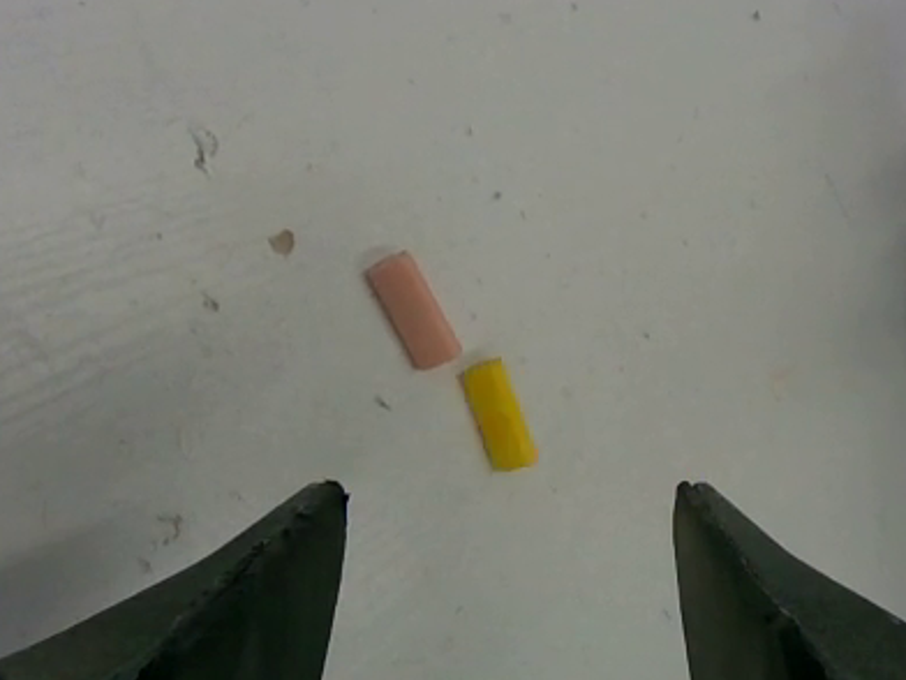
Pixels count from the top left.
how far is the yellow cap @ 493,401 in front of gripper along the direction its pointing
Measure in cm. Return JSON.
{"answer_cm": 7.5}
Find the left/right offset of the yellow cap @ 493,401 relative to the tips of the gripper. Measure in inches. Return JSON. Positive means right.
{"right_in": -0.5}
